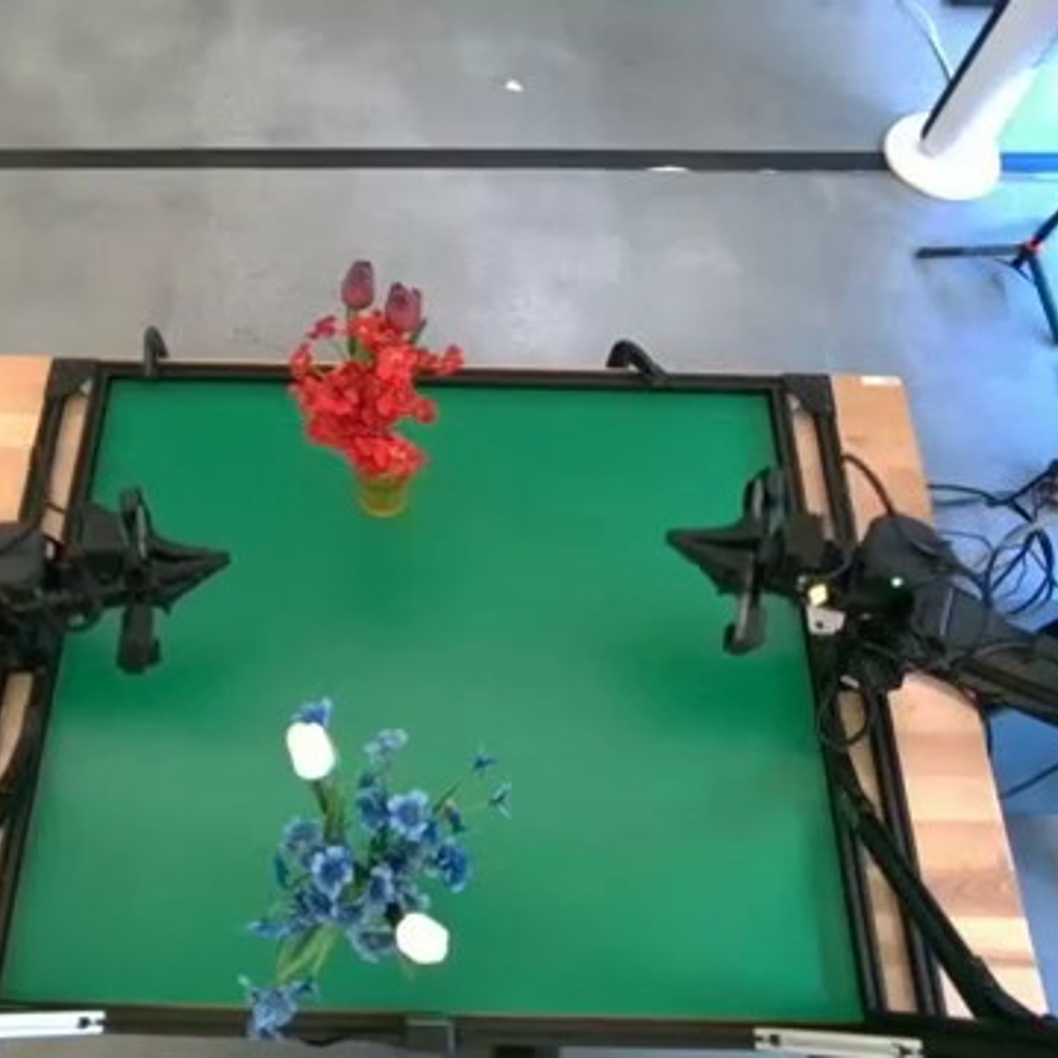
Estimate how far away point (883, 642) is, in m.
0.91
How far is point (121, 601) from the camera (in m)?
0.89
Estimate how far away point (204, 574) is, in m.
0.92
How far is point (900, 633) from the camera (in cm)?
84.8
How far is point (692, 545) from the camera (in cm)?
89.0
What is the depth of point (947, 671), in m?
0.92
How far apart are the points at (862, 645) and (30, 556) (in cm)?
78.2
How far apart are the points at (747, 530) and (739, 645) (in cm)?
10.9
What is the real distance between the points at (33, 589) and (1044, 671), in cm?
91.4
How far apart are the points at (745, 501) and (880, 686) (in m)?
0.23
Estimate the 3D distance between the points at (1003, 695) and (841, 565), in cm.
22.1
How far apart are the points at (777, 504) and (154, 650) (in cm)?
60.3
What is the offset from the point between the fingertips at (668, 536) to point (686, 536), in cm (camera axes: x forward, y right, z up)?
-0.7, 1.5, 0.0
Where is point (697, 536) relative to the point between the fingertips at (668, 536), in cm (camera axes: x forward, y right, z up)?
-0.9, 2.6, 0.0
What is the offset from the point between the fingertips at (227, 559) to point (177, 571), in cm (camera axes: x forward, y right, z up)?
-2.5, -4.3, -1.0
